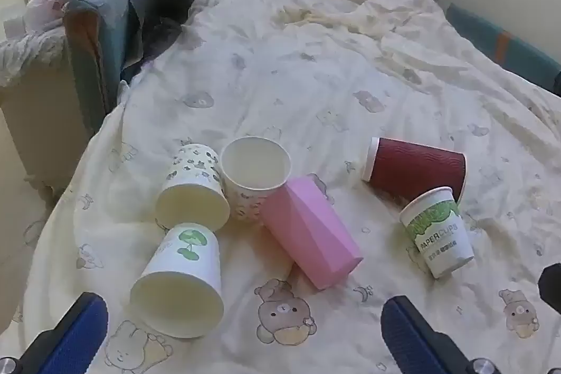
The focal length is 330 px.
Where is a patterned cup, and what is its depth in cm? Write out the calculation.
Location: (194, 188)
Edges: (162, 184), (222, 188)
Span in the image = √((222 - 162)² + (188 - 184)²) = 60 px
True span ≈ 5.4 cm
Distance from the camera = focal length · true span / span in the image = 330 · 5.4 / 60 = 29.7 cm
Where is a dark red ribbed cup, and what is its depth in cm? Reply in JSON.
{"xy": [418, 172], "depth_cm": 34.6}
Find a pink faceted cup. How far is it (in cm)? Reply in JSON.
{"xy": [310, 233], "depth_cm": 28.2}
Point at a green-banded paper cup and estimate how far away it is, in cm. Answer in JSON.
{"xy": [439, 233], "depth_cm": 29.1}
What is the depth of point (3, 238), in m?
0.887
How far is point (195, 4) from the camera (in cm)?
98.0
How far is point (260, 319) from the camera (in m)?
0.267
